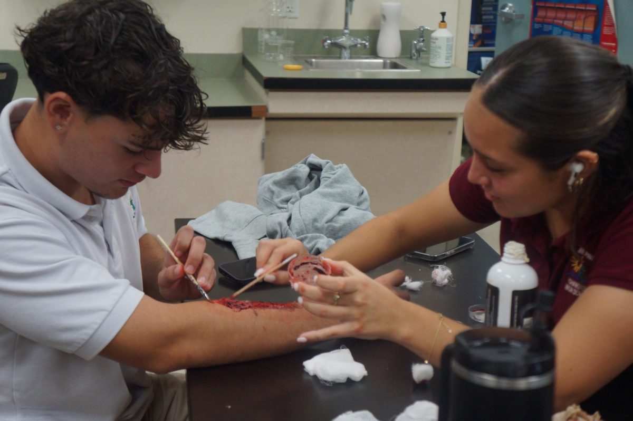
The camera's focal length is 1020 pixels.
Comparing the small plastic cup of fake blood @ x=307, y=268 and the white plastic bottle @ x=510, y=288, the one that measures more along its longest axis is the white plastic bottle.
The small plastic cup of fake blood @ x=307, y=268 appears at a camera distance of 164 cm.
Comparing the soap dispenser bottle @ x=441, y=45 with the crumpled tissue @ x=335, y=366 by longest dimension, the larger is the soap dispenser bottle.
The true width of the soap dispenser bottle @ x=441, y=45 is 7 cm.
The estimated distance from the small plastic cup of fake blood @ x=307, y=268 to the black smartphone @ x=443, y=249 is 37 cm.
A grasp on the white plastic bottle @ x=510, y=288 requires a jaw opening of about 7 cm.
